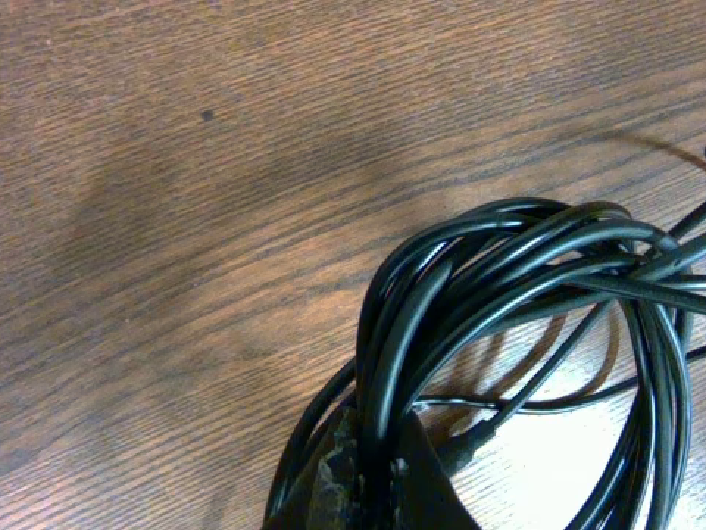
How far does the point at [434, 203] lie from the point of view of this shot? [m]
0.161
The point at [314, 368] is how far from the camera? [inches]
6.1
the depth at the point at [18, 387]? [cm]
13.9
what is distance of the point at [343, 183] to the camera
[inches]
6.1
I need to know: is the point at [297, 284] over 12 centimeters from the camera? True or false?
True.
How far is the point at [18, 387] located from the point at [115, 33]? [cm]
10.5
